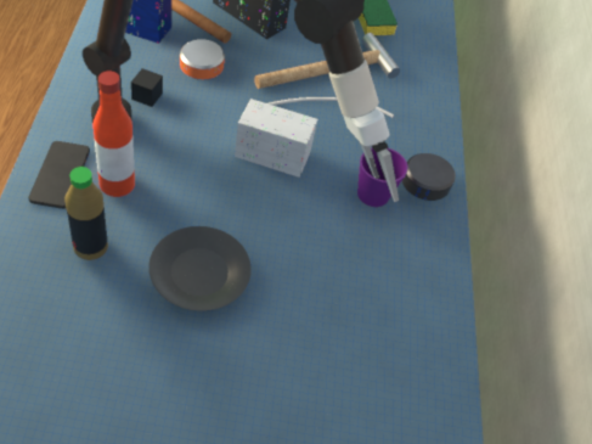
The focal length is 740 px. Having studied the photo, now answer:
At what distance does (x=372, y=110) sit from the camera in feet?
2.906

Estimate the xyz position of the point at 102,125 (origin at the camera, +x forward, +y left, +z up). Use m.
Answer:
(1.082, 0.290, 0.145)

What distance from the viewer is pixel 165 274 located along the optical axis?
1110 mm

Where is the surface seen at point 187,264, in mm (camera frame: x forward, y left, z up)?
(1132, 168, -66)

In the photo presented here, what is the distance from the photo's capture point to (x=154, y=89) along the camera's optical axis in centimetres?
131.9

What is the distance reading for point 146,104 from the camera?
4.388 ft

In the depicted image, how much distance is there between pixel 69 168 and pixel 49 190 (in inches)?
2.25

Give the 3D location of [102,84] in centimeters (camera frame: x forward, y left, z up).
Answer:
(103.0, 27.5, 19.7)

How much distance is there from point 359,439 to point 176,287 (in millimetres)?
342

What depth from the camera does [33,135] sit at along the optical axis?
4.124 feet

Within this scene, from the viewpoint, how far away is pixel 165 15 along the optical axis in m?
1.432

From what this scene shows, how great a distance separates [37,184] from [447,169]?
0.693m

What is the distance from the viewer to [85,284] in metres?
1.088

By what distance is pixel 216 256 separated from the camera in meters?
1.150

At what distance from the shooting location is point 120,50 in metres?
1.170

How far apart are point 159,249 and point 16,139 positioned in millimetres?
1138
